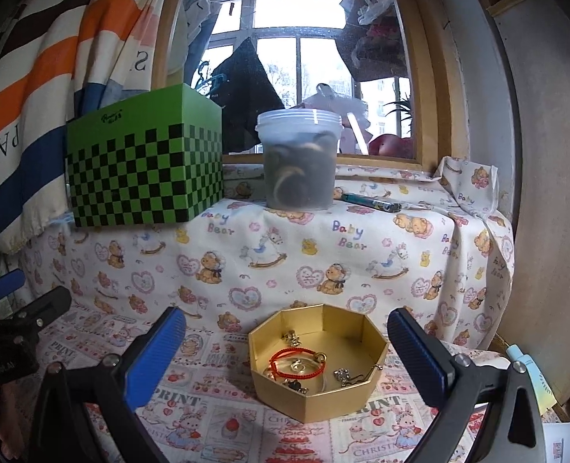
Tell me the distance between the camera and the spot at pixel column 423, row 117. Measure in mm.
Answer: 337 millimeters
distance from camera to the spot at pixel column 332, row 254 (mm)?
Answer: 237 millimeters
whether the spot at pixel column 390, row 402 is farther from the viewer than the spot at pixel column 475, row 143
Yes or no?
Answer: No
What's the depth to the spot at pixel column 431, row 152 (mm)?
Answer: 352 millimeters
Which is closer: the spot at pixel column 207, row 251, the spot at pixel column 225, row 109?
Answer: The spot at pixel column 207, row 251
